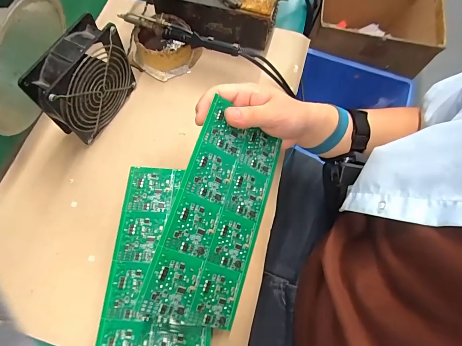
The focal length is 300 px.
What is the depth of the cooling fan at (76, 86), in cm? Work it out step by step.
Edge pixels: (117, 30), (41, 109)
Actual size across the view ~ 14.0 cm
Apparent size = sqrt((117 - 41)**2 + (109 - 30)**2) = 110 px
Depth = focal length * actual size / apparent size = 300 * 14.0 / 110 = 38.2 cm
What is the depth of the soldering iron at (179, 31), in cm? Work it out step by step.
Edge pixels: (119, 14), (237, 56)
Actual size across the view ~ 17.9 cm
Apparent size = sqrt((237 - 119)**2 + (56 - 14)**2) = 125 px
Depth = focal length * actual size / apparent size = 300 * 17.9 / 125 = 43.0 cm
